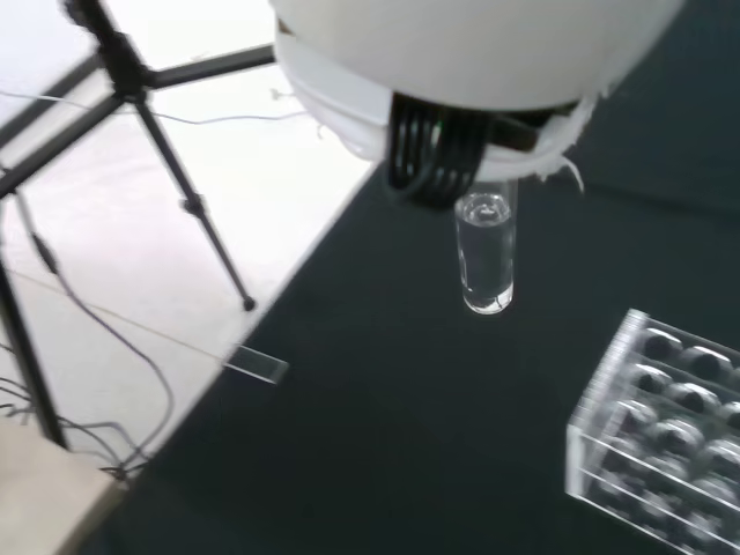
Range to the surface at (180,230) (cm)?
177 centimetres.

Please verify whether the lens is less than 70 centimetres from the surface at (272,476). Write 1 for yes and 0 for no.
1

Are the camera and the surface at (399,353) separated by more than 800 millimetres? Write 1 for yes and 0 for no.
0

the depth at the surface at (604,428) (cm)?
39 centimetres.

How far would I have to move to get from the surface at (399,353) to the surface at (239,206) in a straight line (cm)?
132 centimetres.

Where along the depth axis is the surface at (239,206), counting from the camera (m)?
1.72 metres.

